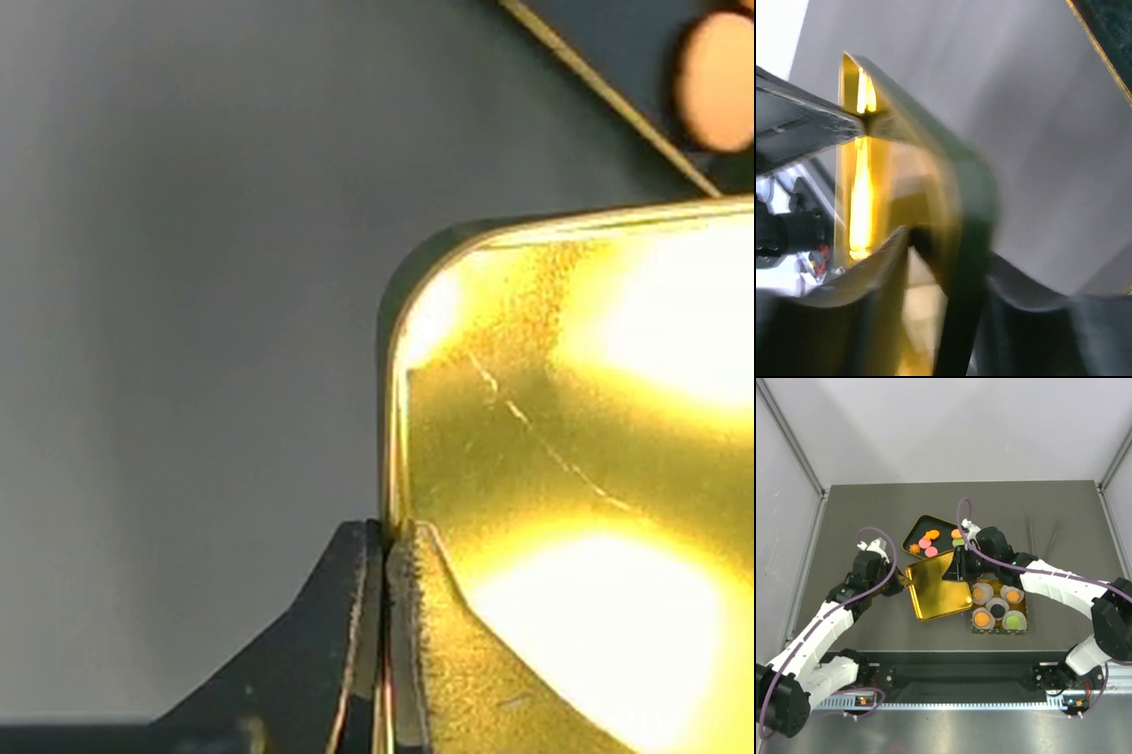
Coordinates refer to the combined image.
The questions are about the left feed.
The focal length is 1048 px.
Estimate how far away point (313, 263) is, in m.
0.275
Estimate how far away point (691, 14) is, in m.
0.334
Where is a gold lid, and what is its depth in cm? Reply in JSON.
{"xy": [741, 442], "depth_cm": 16.4}
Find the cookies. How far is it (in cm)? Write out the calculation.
Location: (728, 75)
Edges: (726, 12), (726, 154)
Apparent span = 154 - 12 = 142 px
Real span ≈ 4.4 cm
Depth = focal length · real span / apparent span = 1048 · 4.4 / 142 = 32.5 cm
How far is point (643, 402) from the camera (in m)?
0.156
